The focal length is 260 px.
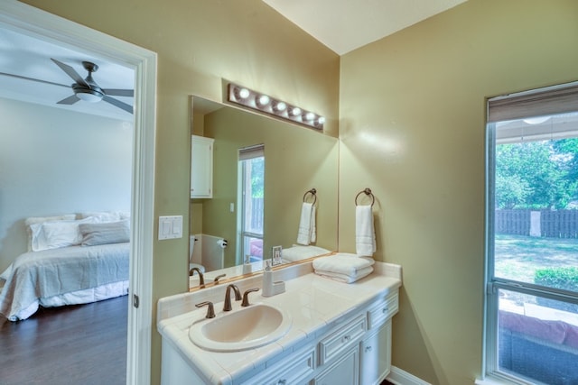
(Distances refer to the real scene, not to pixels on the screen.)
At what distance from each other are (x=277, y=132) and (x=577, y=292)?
2.00 meters

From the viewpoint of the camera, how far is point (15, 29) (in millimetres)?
940

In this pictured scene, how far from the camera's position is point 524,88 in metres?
1.48

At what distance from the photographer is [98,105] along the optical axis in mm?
4156

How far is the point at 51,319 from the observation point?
292cm

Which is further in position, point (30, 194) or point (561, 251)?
point (30, 194)

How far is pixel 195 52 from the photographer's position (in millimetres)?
1386

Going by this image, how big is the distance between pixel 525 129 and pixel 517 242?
2.28ft

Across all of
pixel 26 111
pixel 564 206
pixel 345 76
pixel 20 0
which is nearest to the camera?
pixel 20 0

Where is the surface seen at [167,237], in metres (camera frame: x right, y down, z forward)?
(-0.61, 0.23, 1.28)

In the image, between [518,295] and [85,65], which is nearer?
[518,295]

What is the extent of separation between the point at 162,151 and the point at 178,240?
1.51 ft

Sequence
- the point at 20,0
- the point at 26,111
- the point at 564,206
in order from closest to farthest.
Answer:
the point at 20,0
the point at 564,206
the point at 26,111

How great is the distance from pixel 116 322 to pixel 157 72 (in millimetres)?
2996

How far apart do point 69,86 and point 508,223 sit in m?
4.65

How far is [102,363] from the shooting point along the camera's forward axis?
219cm

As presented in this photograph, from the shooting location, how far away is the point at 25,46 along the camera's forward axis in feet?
7.52

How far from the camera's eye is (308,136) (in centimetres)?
213

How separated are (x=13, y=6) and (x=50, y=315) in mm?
3522

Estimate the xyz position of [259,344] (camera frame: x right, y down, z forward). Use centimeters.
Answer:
(-12, 60, 100)

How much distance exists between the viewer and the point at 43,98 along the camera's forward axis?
384 centimetres

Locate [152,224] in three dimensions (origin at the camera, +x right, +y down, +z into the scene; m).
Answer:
(-0.66, 0.16, 1.22)

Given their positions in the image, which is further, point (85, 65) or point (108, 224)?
point (108, 224)
